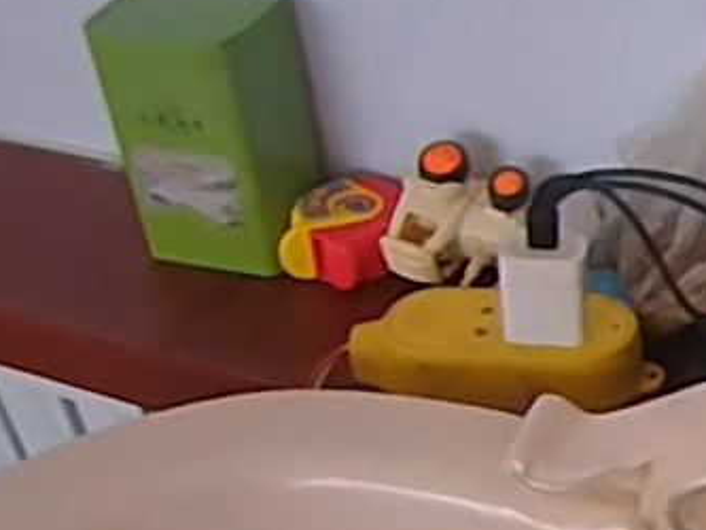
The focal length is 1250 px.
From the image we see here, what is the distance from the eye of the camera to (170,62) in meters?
0.644

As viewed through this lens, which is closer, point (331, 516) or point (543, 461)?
point (543, 461)

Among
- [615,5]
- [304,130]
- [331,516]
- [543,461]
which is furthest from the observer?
[304,130]

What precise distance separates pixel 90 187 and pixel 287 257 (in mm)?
284

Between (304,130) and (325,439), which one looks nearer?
(325,439)

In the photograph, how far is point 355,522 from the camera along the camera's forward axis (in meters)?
0.524

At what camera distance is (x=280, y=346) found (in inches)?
26.90

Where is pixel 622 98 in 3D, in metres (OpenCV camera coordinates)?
(0.144, -0.090, 0.664)

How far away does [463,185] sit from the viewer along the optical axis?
0.638 m

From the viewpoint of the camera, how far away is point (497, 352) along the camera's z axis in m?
0.572

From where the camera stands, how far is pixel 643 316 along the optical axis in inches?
22.32

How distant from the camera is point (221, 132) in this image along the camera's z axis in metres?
0.656

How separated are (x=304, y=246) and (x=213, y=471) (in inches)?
6.54

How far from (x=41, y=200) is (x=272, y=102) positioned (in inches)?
11.85

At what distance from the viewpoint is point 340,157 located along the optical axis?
2.342ft

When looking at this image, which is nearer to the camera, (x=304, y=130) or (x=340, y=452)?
(x=340, y=452)

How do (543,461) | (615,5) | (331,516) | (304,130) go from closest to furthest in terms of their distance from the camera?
(543,461) → (331,516) → (615,5) → (304,130)

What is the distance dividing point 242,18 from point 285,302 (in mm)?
149

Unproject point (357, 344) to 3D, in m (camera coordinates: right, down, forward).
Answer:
(0.002, 0.038, 0.600)

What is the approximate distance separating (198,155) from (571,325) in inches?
8.88

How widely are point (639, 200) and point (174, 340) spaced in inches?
9.94

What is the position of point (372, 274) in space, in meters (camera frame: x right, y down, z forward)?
(0.010, 0.005, 0.664)

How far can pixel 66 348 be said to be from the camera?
2.326ft
